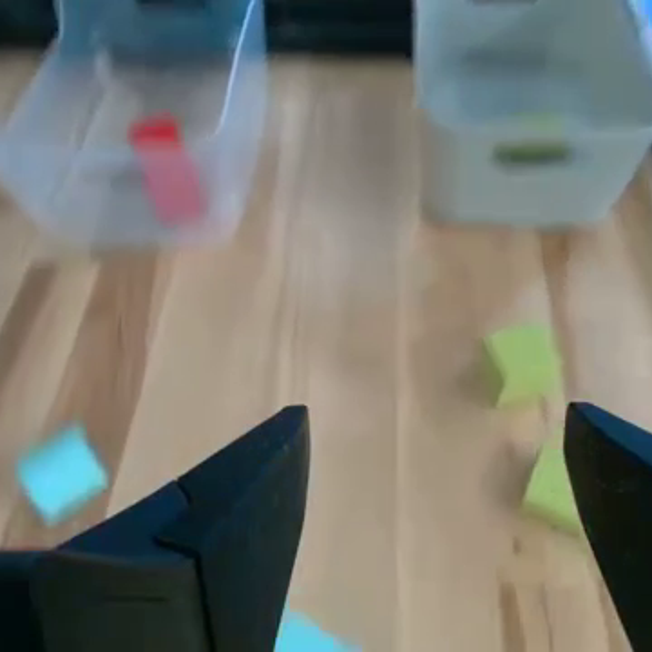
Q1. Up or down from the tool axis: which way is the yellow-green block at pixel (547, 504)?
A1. The gripper should go down.

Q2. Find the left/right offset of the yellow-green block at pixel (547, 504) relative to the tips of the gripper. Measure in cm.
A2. Maybe 6.1 centimetres right.

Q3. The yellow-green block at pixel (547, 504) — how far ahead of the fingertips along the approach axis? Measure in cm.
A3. Looks like 12.2 centimetres.

